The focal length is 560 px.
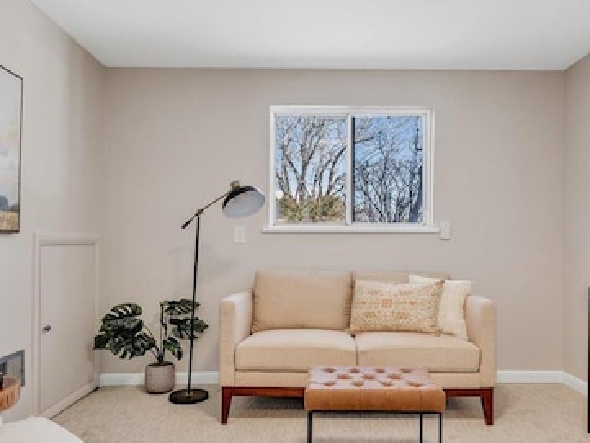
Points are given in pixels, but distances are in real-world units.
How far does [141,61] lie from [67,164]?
1.02 meters

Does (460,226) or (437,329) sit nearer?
(437,329)

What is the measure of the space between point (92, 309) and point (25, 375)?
102 centimetres

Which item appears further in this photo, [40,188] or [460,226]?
[460,226]

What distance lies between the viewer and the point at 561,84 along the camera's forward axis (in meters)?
4.25

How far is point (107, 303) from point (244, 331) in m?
1.29

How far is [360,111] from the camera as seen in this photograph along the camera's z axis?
434 centimetres

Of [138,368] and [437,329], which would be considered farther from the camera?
[138,368]

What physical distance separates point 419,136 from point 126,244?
7.81ft

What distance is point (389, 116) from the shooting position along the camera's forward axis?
437 cm

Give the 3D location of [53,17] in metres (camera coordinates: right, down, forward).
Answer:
(-1.42, -1.20, 3.46)

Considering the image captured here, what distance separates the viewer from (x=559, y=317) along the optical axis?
4144 millimetres

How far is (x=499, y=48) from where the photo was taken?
12.5 feet

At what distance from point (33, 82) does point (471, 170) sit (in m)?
2.99

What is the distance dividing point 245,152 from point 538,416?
8.87 ft

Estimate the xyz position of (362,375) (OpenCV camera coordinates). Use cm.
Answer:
(32, 73, 260)

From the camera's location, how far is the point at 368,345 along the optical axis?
10.8ft

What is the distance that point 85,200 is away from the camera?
397cm

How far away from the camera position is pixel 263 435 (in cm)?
298

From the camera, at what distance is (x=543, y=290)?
416 centimetres

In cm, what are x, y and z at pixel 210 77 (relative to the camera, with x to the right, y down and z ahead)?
(-63, -107, 434)
